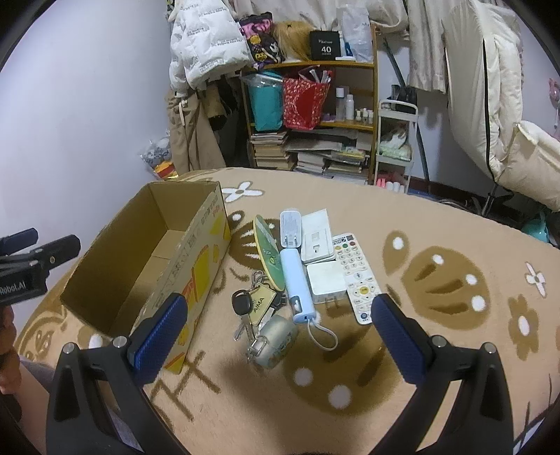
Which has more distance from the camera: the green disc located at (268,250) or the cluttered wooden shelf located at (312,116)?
Probably the cluttered wooden shelf.
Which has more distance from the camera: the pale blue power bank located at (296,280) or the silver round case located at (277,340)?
Probably the pale blue power bank.
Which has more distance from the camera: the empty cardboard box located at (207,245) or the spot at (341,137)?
Probably the spot at (341,137).
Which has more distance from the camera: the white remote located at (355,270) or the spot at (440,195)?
Probably the spot at (440,195).
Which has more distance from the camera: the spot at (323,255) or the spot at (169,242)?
Probably the spot at (169,242).
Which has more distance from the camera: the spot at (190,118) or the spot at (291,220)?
Probably the spot at (190,118).
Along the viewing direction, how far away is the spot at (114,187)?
The camera is 97.1 cm from the spot at (114,187).
